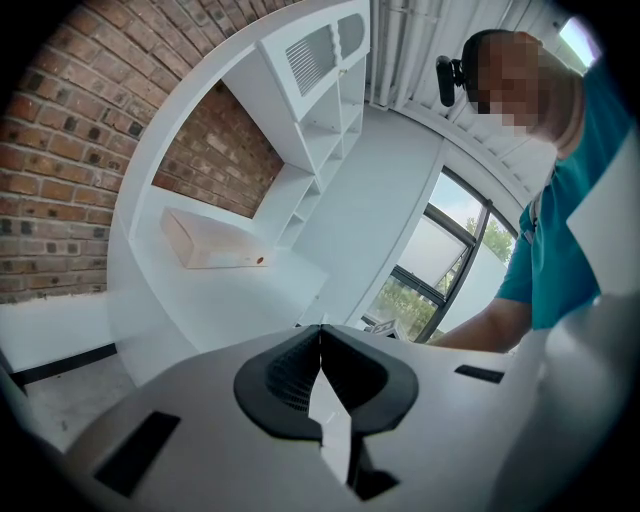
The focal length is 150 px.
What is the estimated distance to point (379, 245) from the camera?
1367mm

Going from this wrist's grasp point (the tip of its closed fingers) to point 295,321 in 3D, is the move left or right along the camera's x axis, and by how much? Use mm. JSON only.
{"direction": "left", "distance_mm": 64}

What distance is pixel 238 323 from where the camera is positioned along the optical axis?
0.746 ft

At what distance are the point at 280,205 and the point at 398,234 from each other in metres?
1.100

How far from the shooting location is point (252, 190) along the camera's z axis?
86.7cm

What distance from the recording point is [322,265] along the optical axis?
4.732 feet

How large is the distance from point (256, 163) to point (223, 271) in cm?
72.0

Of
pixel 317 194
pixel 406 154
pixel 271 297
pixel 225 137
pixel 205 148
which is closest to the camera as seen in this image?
pixel 271 297

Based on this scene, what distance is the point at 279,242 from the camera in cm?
114.7

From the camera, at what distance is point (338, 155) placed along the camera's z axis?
1.037 m

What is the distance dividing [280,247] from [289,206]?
0.997ft

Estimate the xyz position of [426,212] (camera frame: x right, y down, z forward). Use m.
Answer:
(1.272, -0.507, 1.542)

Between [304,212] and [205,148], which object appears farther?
[304,212]

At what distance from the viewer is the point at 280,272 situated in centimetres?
59.1

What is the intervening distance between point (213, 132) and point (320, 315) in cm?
159.2

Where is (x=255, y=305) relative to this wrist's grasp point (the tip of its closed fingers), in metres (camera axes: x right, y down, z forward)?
(-0.147, 0.057, 0.195)

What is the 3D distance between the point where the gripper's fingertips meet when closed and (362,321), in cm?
181.7

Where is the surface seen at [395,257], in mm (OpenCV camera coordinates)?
(727, 24, 1353)

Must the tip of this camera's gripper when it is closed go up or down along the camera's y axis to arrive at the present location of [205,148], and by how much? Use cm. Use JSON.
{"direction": "up", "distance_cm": 49.5}

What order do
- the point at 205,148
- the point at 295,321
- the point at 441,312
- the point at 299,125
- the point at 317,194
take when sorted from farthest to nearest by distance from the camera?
the point at 441,312 → the point at 317,194 → the point at 299,125 → the point at 205,148 → the point at 295,321

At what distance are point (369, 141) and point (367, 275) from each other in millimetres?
1402

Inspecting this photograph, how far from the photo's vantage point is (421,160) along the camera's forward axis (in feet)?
4.171

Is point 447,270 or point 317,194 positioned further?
point 447,270

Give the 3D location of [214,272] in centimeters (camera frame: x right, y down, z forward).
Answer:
(-24.7, 4.1, 31.3)

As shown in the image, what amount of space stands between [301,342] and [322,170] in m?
1.229

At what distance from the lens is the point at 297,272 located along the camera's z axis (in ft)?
2.370
